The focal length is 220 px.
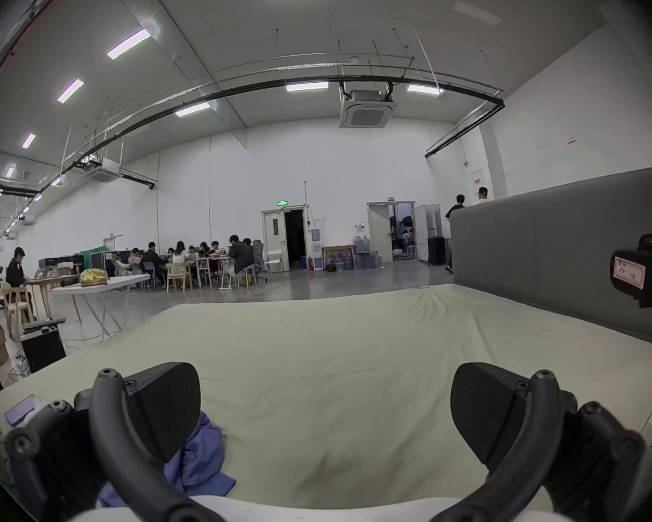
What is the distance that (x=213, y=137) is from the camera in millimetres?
6812

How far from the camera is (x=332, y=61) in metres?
3.957

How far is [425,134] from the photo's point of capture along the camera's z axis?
7.041 m

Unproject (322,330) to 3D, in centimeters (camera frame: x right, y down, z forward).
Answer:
(-1.6, 28.4, 89.2)

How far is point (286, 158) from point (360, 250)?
399.2 cm

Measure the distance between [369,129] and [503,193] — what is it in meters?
5.318

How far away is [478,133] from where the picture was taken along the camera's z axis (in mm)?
5968

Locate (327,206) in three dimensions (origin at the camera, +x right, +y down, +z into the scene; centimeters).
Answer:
(5.4, -177.8, 719.1)

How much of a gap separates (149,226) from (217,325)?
8880 millimetres

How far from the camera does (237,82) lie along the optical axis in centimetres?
425.3

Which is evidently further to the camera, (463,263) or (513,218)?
(463,263)

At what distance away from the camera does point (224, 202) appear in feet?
23.092

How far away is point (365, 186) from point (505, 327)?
7.155 metres

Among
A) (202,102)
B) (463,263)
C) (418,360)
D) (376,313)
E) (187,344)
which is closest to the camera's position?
(418,360)

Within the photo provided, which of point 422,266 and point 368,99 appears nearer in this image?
point 368,99

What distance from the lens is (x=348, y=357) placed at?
64.3cm

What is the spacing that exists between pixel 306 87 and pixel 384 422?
269.58 inches

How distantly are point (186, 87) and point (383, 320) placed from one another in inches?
264.25

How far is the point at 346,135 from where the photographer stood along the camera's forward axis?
22.912ft

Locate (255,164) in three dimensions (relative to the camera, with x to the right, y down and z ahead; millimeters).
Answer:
(-2429, -3318, 6979)

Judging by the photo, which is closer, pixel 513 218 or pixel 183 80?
pixel 513 218

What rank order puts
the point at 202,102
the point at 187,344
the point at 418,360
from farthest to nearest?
the point at 202,102, the point at 187,344, the point at 418,360

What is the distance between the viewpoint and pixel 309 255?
7.177 m
